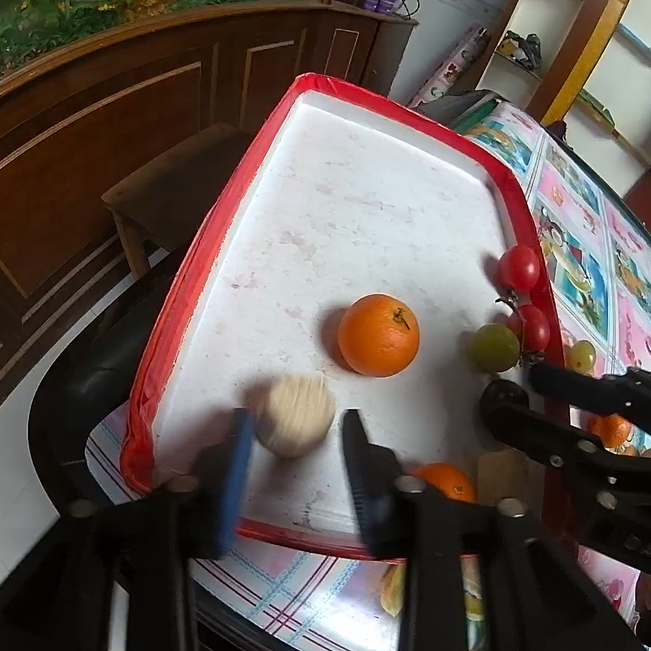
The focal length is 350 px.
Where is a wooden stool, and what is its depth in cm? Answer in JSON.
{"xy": [161, 203], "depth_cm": 56.1}
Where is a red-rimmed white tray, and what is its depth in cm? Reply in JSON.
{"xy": [351, 196], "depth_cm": 19.9}
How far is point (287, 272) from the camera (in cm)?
16.4
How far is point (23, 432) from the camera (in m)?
0.699
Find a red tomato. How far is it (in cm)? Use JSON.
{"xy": [519, 264], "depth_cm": 18.3}
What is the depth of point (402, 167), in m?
0.230
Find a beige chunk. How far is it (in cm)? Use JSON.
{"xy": [295, 414], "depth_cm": 11.0}
